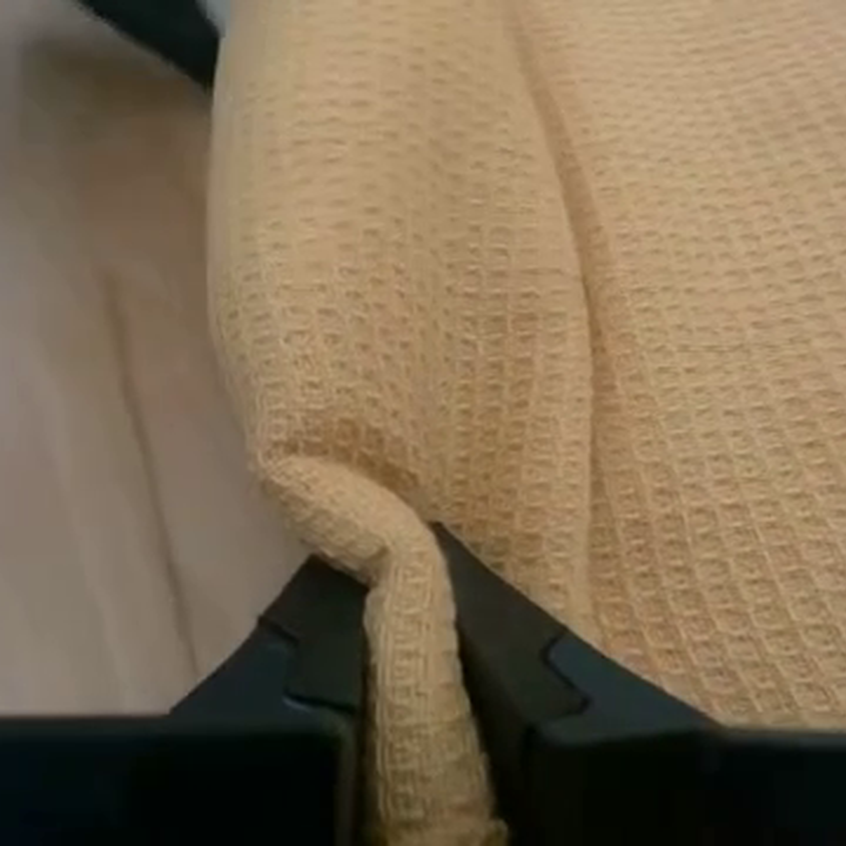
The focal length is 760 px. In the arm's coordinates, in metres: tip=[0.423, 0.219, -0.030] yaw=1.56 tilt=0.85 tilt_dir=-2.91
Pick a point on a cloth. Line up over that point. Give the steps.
Cloth: at (403, 591)
Where the gripper would land: (396, 556)
Gap right in the picture ≈ 0.005 m
Gap up in the picture ≈ -0.011 m
Picture right, in the arm's axes = (cos(yaw), sin(yaw)) = (cos(1.56), sin(1.56)) = (0.011, 1.000)
Picture up, in the arm's axes = (-sin(yaw), cos(yaw)) = (-1.000, 0.011)
Move = gap right × picture right + gap up × picture up = 0.005 × (0.011, 1.000) + (-0.011) × (-1.000, 0.011) = (0.011, 0.005) m
New position = tip + move = (0.423, 0.219) + (0.011, 0.005) = (0.434, 0.224) m
Length of the move = √(0.011² + 0.005²) = 0.012 m
Lined up to begin with (within 0.02 m)? 0.012 < 0.02, so yes
